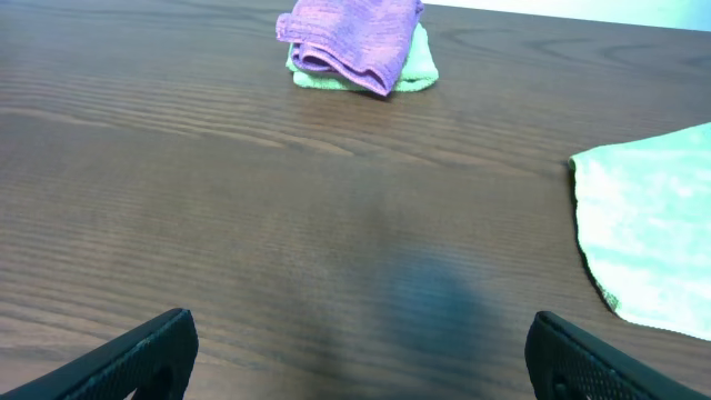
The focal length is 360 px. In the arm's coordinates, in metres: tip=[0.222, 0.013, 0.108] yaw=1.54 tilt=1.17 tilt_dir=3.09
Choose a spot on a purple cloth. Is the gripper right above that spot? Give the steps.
Purple cloth: pixel (349, 35)
Going straight down, the gripper lands: below the image
Offset right in the image ≈ -0.007 m
Offset up in the image ≈ 0.318 m
Image right, in the arm's axes = (cos(yaw), sin(yaw)) = (cos(1.54), sin(1.54)) = (0.031, 1.000)
Image up, in the arm's axes = (-sin(yaw), cos(yaw)) = (-1.000, 0.031)
Move = offset right * image right + offset up * image up = -0.007 * (0.031, 1.000) + 0.318 * (-1.000, 0.031) = (-0.318, 0.003) m
Goal = tip + move = (0.222, 0.013) + (-0.318, 0.003) = (-0.096, 0.016) m
Distance to move = sqrt((-0.318)^2 + 0.003^2) = 0.318 m
Lined up (within 0.02 m)? 0.318 >= 0.02, so no
